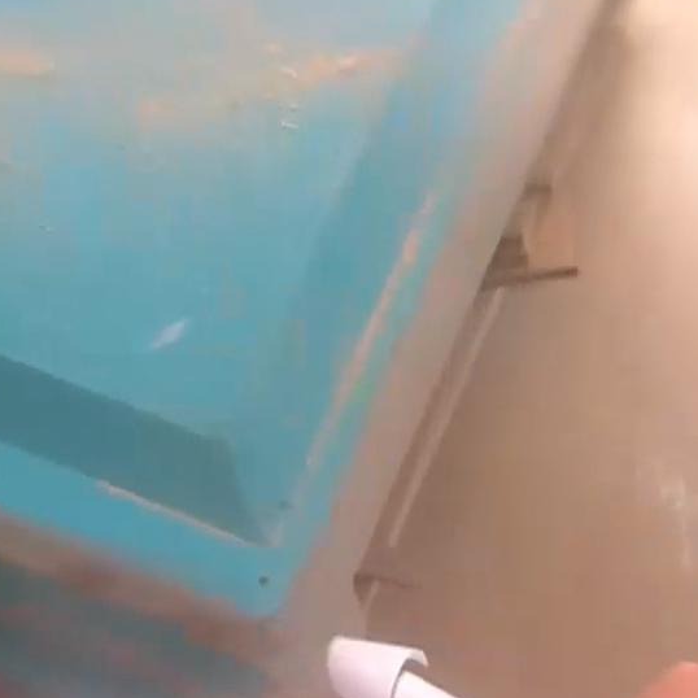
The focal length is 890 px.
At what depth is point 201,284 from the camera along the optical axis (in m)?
0.643

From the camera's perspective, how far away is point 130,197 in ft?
2.184

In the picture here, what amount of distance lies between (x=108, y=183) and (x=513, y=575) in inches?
34.89

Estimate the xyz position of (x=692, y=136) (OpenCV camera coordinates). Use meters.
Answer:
(0.647, -0.387, 1.718)

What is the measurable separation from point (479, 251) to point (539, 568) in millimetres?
537

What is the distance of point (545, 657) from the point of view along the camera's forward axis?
1.223 m

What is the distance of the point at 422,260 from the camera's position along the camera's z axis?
65.6 centimetres

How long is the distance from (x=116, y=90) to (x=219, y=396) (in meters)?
0.233

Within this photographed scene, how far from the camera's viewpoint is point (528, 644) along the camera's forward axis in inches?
48.78

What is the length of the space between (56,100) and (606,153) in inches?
47.35

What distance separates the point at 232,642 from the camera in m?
0.680

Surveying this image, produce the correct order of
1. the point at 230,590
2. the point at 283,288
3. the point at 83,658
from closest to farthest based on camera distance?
the point at 230,590
the point at 283,288
the point at 83,658

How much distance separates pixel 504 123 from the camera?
952 millimetres

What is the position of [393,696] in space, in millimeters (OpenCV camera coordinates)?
(26, 207, 504)

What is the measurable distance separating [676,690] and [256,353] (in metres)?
0.365

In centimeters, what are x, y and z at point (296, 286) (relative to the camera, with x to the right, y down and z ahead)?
(-3.5, -3.9, 64.0)

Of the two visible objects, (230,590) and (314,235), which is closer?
(230,590)

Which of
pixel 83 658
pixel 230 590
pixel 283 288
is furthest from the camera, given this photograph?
pixel 83 658

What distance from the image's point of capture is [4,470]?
616 millimetres

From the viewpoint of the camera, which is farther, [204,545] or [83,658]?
[83,658]

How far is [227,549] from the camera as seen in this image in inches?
23.09

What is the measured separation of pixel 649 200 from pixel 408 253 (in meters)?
1.211

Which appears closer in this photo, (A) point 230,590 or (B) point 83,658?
(A) point 230,590
